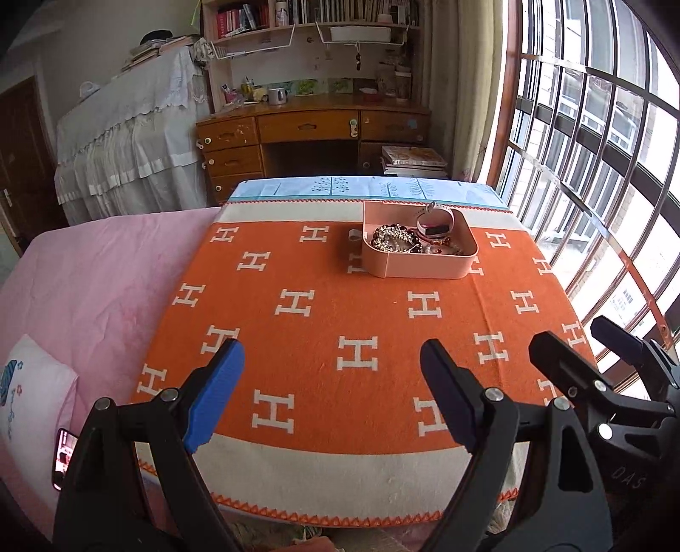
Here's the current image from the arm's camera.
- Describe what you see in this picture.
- Black gripper arms reach toward a table with a patterned orange cloth and a pink container of jewelry, in a room with a bed, a desk and a barred window.
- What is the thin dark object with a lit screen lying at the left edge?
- A smartphone
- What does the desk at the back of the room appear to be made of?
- Wood
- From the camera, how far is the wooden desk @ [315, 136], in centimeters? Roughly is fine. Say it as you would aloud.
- one hundred seventeen centimetres
